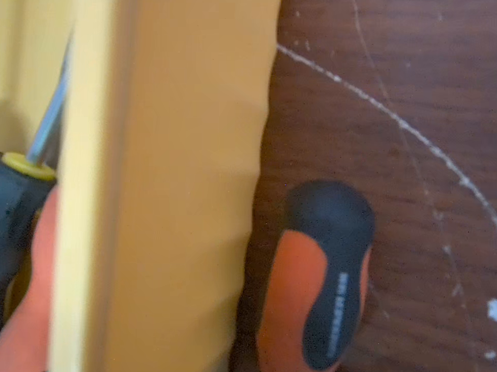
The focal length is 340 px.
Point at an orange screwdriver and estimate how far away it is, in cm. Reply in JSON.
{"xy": [317, 281], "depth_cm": 7.8}
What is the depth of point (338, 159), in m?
0.098
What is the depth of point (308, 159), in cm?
10.1
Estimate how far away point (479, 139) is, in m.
0.085
